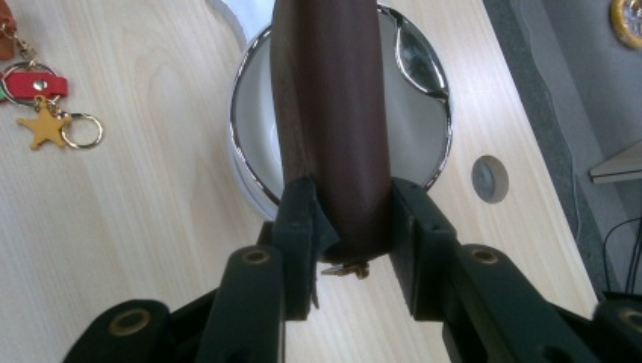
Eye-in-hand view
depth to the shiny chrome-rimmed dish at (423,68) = 6.8 inches
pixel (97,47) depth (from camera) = 8.8 inches
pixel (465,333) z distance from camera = 2.6 inches
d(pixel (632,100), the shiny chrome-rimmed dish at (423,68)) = 95.1 inches
